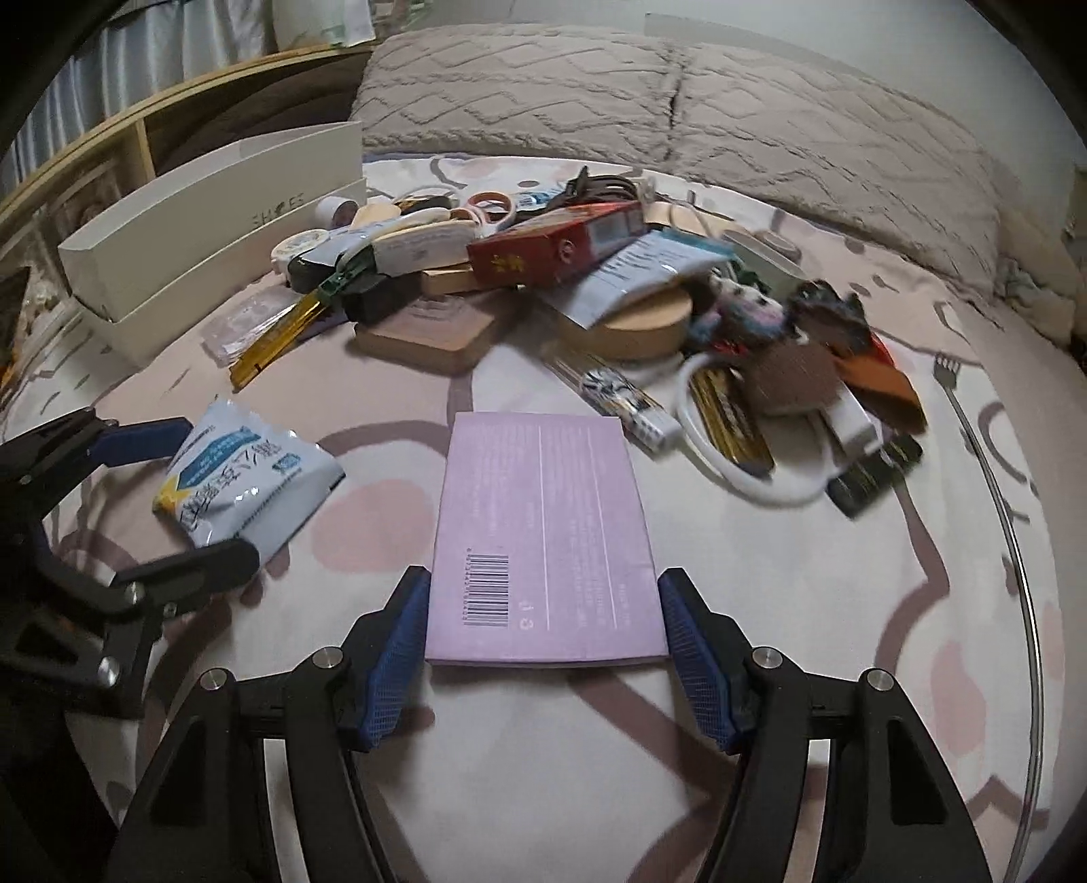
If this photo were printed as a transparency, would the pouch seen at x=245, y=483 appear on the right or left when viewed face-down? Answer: Right.
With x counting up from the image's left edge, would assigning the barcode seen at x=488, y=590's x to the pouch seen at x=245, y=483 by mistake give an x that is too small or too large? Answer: Too large.
